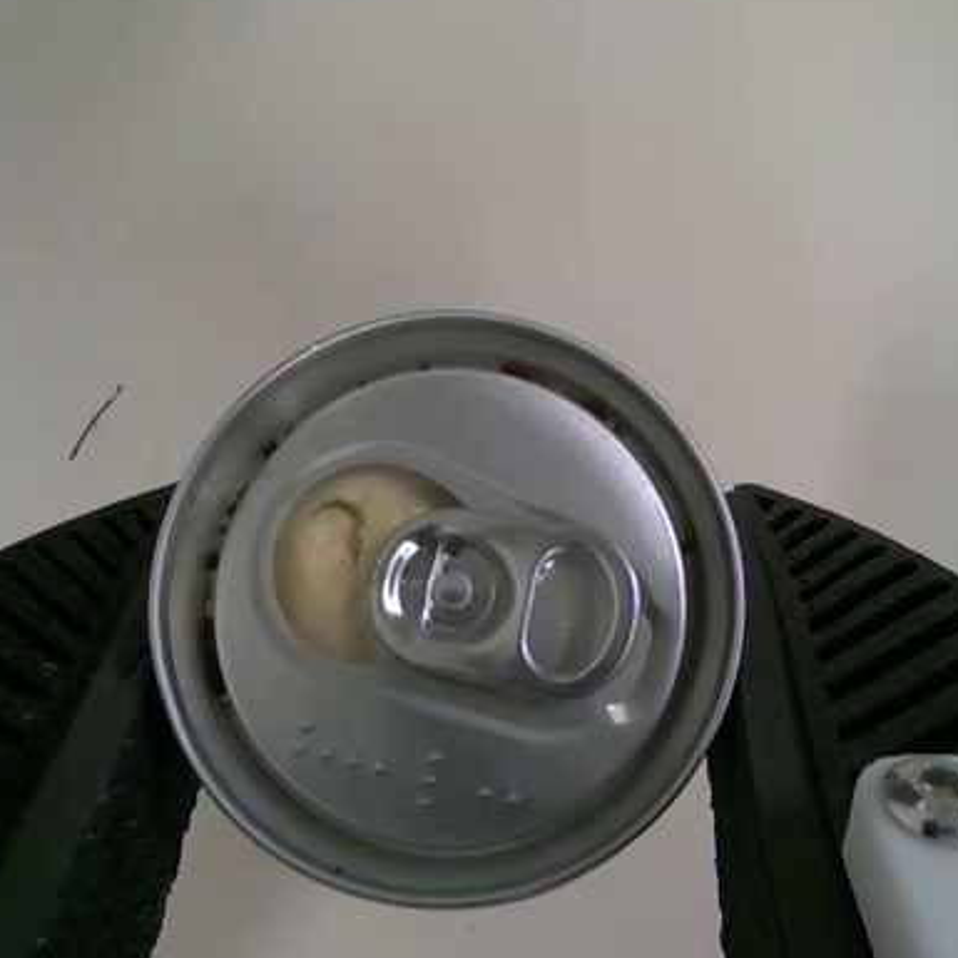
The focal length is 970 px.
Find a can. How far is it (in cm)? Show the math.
Position in the image: (449, 590)
Edges: (150, 609), (742, 609)
Span in pixels = 742 - 150 = 592 px
True span ≈ 5.8 cm
Distance = focal length * true span / span in pixels = 970 * 5.8 / 592 = 9.5 cm
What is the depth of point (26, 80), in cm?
27.5
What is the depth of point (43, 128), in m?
0.271
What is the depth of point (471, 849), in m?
0.093
